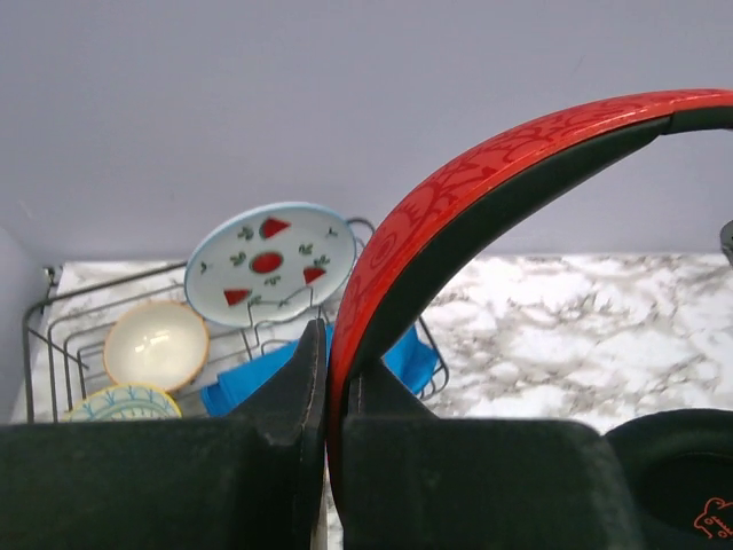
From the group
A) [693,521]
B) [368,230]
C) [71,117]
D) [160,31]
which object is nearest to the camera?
[693,521]

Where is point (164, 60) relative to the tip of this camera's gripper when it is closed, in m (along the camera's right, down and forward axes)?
(-0.180, -0.219, 0.254)

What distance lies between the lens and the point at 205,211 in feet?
1.908

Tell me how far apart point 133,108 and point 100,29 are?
3.10 inches

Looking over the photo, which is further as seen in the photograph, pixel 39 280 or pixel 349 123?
pixel 39 280

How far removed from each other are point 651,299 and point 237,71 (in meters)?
0.690

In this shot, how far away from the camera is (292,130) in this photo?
484 millimetres

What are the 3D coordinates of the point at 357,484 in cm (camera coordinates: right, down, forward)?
(-0.1, 1.4, 3.1)

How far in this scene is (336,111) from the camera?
18.52 inches

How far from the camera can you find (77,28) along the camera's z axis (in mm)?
372

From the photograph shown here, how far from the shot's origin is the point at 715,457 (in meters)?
0.156

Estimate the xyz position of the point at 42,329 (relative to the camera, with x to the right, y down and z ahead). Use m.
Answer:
(-0.430, 0.064, 0.583)

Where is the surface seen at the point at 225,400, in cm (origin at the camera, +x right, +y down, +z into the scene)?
(-15.3, 12.7, 47.2)

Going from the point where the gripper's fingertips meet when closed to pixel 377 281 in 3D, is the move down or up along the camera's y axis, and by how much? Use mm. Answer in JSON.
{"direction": "up", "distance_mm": 19}

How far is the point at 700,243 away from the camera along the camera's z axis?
0.765 metres

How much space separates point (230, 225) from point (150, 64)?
0.160 meters

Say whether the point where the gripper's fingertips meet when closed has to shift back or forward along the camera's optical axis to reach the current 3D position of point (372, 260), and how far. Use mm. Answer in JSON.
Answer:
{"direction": "back", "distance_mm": 45}

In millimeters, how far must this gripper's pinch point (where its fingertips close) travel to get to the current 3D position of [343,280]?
447

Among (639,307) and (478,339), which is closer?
(478,339)

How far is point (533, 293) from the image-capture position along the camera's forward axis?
695 mm

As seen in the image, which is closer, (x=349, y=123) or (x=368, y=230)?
(x=349, y=123)

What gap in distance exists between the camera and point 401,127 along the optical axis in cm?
49.7

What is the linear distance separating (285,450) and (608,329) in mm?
735

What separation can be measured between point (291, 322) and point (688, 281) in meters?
0.661

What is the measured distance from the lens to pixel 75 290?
60.6cm

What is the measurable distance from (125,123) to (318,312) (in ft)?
1.039

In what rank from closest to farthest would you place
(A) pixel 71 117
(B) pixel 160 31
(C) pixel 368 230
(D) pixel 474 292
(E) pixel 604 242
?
1. (B) pixel 160 31
2. (A) pixel 71 117
3. (C) pixel 368 230
4. (D) pixel 474 292
5. (E) pixel 604 242
